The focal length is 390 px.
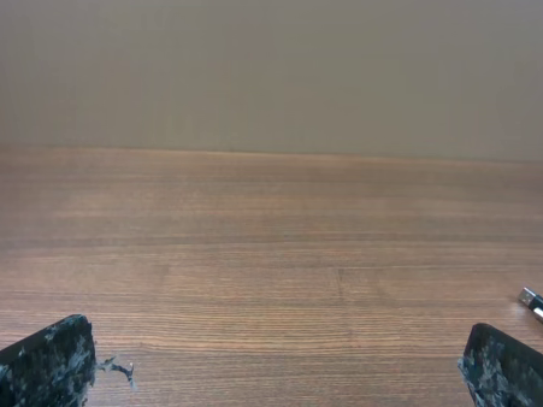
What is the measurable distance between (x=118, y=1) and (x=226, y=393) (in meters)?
0.499

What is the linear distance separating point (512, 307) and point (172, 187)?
0.403m

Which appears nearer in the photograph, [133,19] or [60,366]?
[60,366]

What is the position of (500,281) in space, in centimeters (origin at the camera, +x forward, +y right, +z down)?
(37.5, 22.5, 7.6)

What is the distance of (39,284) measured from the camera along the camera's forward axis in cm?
35.3

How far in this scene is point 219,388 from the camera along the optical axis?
0.887 ft

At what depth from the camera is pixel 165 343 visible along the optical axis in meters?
0.302

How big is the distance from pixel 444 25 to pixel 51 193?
1.861ft

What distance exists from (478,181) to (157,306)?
478 millimetres

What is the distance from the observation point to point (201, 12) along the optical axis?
0.526 meters

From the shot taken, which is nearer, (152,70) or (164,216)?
(164,216)

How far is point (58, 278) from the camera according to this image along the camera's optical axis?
359 mm

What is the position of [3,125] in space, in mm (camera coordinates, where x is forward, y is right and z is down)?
(607, -411, -119)

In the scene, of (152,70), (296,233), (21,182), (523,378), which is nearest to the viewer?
(523,378)

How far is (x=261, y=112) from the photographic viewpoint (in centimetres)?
59.8

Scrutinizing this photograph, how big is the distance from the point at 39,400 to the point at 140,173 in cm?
49.4

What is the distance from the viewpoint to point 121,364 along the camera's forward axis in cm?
28.5

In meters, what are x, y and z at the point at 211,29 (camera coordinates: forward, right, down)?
(0.536, -0.082, -0.239)

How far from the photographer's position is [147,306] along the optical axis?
0.335m

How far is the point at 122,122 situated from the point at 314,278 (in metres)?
0.408

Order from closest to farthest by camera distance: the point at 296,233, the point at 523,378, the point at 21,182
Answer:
the point at 523,378 < the point at 296,233 < the point at 21,182

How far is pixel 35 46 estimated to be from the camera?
54.8 centimetres
